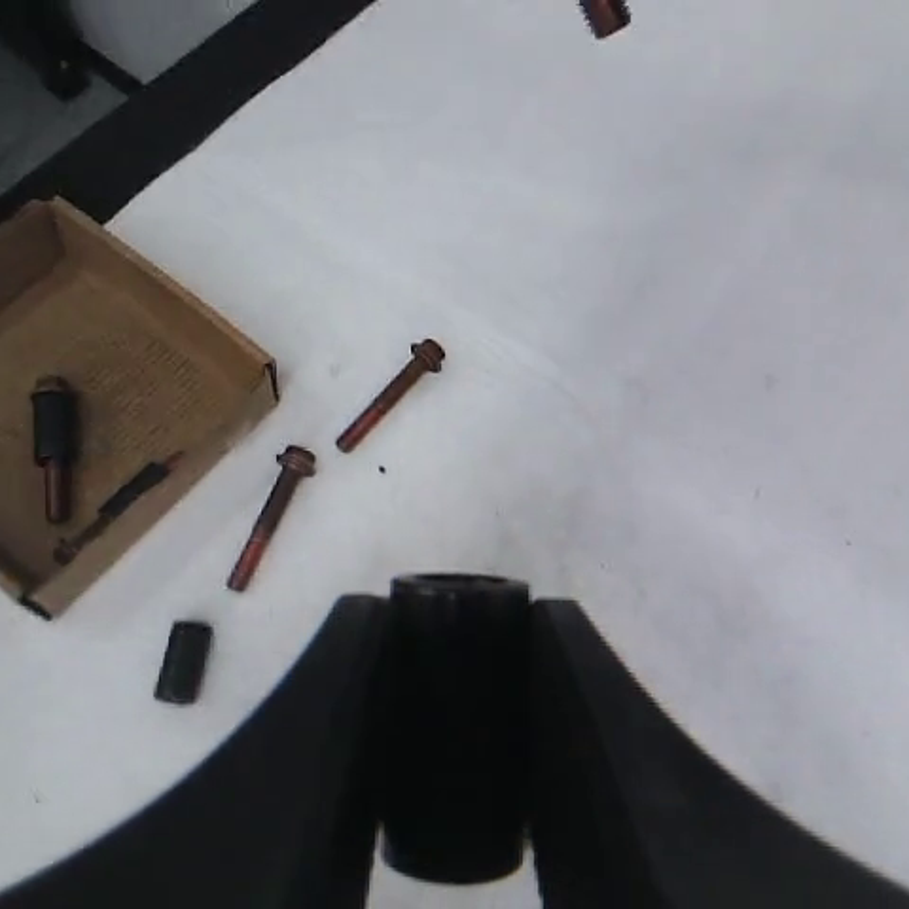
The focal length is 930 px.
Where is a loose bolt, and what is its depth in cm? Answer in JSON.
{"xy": [392, 396], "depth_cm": 46.8}
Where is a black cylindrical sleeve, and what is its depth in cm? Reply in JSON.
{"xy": [451, 760], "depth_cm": 10.6}
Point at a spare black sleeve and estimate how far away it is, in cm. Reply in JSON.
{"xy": [184, 659], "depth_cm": 40.4}
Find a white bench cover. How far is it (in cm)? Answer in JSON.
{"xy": [750, 379], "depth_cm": 48.9}
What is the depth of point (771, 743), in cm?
41.1
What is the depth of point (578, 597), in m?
0.436
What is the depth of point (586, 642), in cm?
10.2
